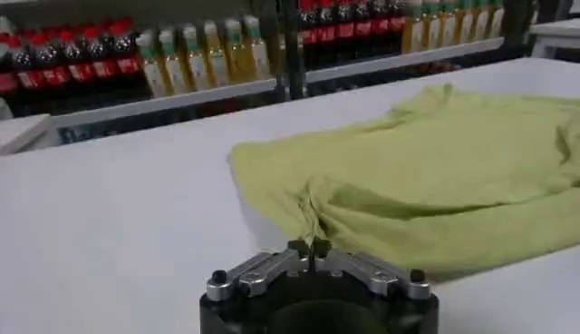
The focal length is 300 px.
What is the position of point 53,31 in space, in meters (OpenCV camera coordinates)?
(-0.775, -0.456, 0.971)

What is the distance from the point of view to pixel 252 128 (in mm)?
513

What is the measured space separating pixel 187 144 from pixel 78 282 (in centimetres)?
27.0

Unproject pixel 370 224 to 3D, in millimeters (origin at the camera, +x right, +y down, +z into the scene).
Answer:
(70, 47, 263)

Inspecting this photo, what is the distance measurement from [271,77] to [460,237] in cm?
95.3

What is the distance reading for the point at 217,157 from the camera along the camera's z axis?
1.410 ft

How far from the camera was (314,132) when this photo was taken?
0.460 metres

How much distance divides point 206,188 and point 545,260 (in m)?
0.330

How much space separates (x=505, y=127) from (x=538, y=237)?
227 mm

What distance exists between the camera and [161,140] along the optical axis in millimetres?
509

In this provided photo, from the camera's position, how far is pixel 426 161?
36.6 centimetres

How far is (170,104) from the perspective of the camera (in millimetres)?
1030

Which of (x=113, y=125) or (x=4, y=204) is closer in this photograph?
(x=4, y=204)

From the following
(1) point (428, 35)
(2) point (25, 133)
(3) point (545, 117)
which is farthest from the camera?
(1) point (428, 35)

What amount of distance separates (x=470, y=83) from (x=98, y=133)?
1.279m

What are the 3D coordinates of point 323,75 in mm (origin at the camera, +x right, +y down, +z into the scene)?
(120, -355, 1117)

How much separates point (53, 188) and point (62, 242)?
14.6 centimetres

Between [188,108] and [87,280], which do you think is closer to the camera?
[87,280]

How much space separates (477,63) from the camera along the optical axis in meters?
1.418

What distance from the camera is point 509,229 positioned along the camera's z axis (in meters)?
0.253

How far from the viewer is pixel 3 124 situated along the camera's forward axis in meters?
0.710

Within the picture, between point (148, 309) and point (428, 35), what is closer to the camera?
point (148, 309)

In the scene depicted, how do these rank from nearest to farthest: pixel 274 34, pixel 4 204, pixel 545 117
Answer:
pixel 4 204 → pixel 545 117 → pixel 274 34
